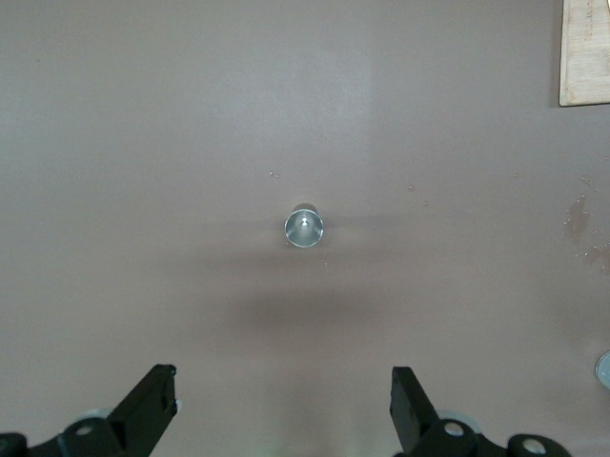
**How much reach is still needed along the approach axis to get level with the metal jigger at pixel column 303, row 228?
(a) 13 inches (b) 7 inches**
a

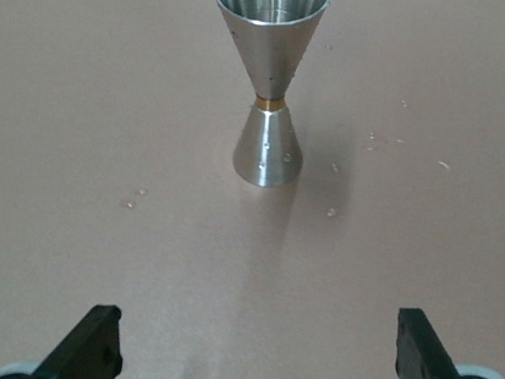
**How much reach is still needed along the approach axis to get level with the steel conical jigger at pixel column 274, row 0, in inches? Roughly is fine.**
2 inches

